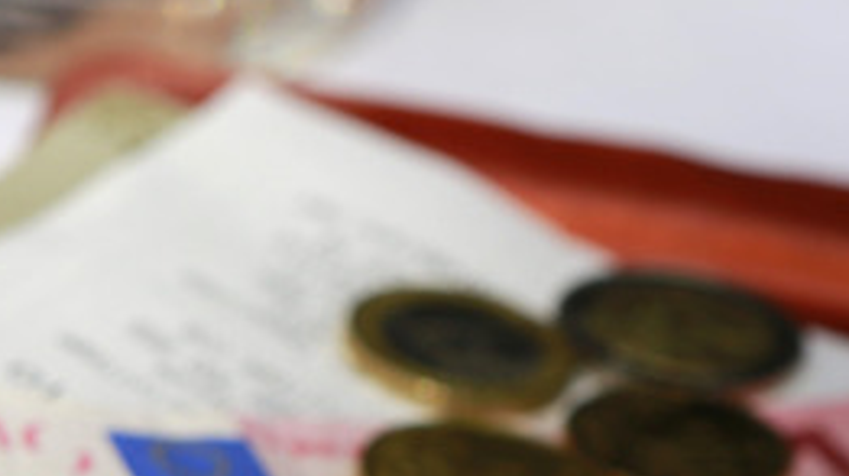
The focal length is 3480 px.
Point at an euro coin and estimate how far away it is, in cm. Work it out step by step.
Pixel: (682, 331)
Opposite edges: (558, 312), (798, 348)
Apparent size = √((798 - 558)² + (348 - 312)²) = 243 px
Real size ≈ 2.3 cm
Depth = focal length · real size / apparent size = 3480 · 2.3 / 243 = 32.9 cm
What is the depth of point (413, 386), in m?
0.318
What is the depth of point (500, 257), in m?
0.344
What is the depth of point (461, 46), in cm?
41.3
